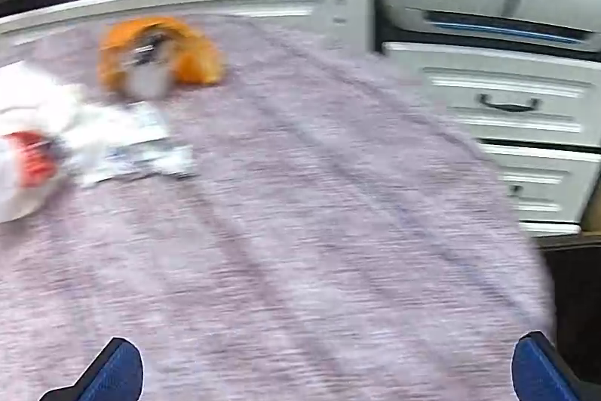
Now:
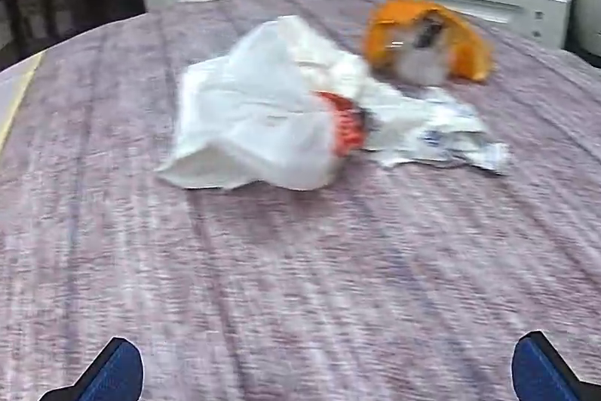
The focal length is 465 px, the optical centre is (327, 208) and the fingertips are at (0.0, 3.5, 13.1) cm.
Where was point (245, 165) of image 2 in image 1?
out of view
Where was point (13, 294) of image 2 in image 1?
out of view
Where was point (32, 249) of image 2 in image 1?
out of view
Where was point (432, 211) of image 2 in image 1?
[112, 222]
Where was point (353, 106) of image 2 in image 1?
[41, 139]
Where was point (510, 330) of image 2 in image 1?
[143, 329]
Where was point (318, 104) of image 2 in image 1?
[6, 145]
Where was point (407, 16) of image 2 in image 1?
[123, 38]
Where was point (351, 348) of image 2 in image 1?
[17, 353]
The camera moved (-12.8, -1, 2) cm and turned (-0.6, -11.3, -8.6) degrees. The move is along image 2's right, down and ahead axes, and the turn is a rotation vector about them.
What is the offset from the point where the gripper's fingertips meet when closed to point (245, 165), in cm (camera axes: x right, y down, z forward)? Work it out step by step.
In image 1: out of view, so can't triangulate
Depth by eye ≈ 20.0 cm
Right of the camera = (x − centre x) × depth / focal length = (245 − 327) × 20.0 / 465 = -3.5 cm
Down from the camera = (y − centre y) × depth / focal length = (165 − 208) × 20.0 / 465 = -1.8 cm
From the fingertips = (right, down, depth) − fingertips = (-3.5, -1.8, 20.0) − (0.0, 3.5, 13.1) = (-3.5, -5.3, 6.9) cm
Is that point where the fingertips would close? no
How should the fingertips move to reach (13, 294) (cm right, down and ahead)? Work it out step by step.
In image 1: out of view, so can't triangulate
Depth by eye ≈ 20.5 cm
Right of the camera ≈ -16.9 cm
Down from the camera ≈ 4.6 cm
From the fingertips = (right, down, depth) − fingertips = (-16.9, 4.6, 20.5) − (0.0, 3.5, 13.1) = (-16.9, 1.1, 7.4) cm
Is that point where the fingertips would close? no
